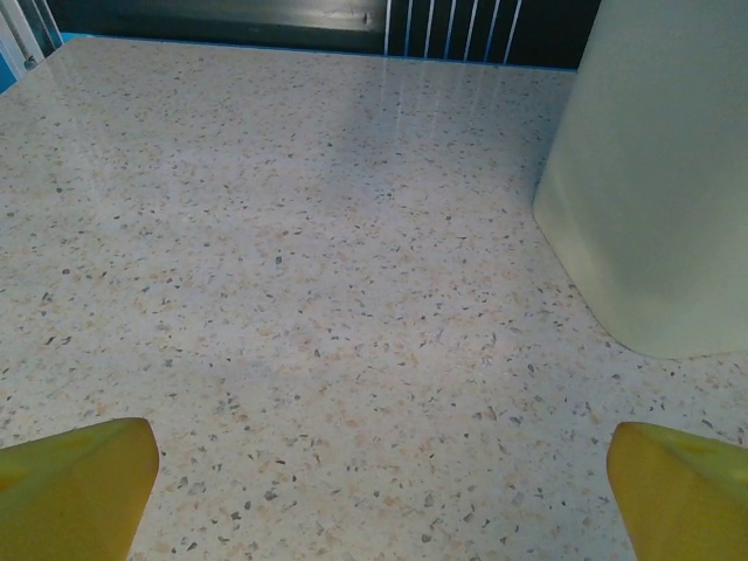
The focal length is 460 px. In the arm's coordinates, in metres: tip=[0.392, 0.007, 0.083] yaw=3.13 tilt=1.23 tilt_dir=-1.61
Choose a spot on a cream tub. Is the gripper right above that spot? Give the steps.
Cream tub: pixel (655, 175)
Going straight down, the gripper lands at: (364, 539)
Error right in the image ≈ 0.100 m
Error up in the image ≈ 0.102 m
Image right, in the arm's axes = (cos(yaw), sin(yaw)) = (cos(3.13), sin(3.13)) = (-1.000, 0.012)
Image up, in the arm's axes = (-sin(yaw), cos(yaw)) = (-0.012, -1.000)
Move = error right × image right + error up × image up = 0.100 × (-1.000, 0.012) + 0.102 × (-0.012, -1.000) = (-0.101, -0.101) m
Target = tip + move = (0.392, 0.007) + (-0.101, -0.101) = (0.291, -0.094) m
Length of the move = √((-0.101)² + (-0.101)²) = 0.143 m
Lined up (within 0.02 m)? 0.143 ≥ 0.02, so no
